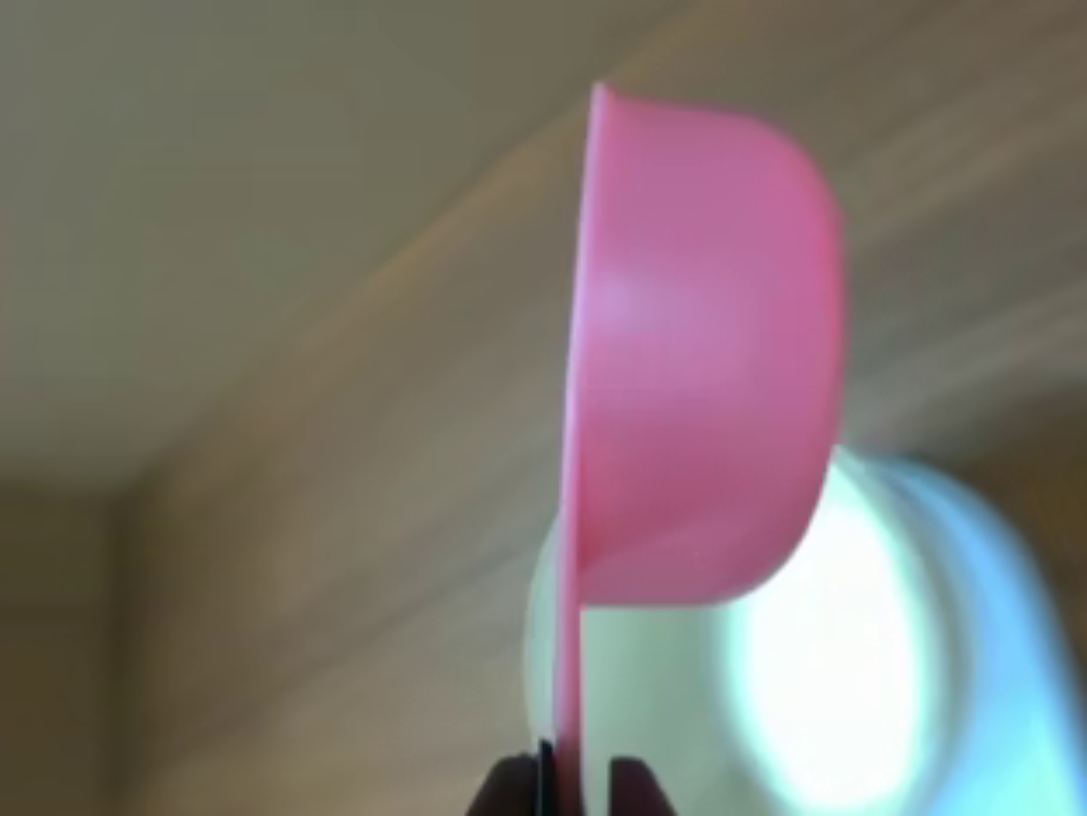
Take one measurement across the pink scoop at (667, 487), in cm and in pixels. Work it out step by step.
Physical span ≈ 2.4 cm
Endpoints: (565, 481), (818, 496)
Span in the image = √((818 - 565)² + (496 - 481)²) = 253 px
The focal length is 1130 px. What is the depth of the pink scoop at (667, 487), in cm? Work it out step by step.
Distance = focal length · physical span / span in the image = 1130 · 2.4 / 253 = 10.7 cm
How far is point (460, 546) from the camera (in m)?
0.653
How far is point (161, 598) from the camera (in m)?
0.962
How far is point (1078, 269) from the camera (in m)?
0.401
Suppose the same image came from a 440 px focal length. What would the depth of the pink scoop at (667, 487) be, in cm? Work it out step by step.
Distance = focal length · physical span / span in the image = 440 · 2.4 / 253 = 4.2 cm
